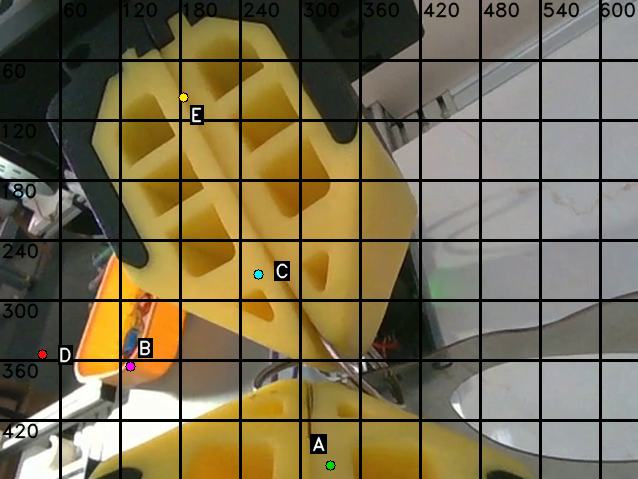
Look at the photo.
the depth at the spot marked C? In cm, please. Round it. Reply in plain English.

The camera is separated from the spot marked C by 9 cm.

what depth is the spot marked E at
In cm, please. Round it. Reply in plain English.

The z-distance from the camera to the spot marked E is 10 cm.

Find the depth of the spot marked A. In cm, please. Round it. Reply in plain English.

From where the picture was taken, the spot marked A is about 7 cm away.

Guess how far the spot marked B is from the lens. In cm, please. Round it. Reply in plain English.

Looking through the camera, the spot marked B is about 70 cm away.

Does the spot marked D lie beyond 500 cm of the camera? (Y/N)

N

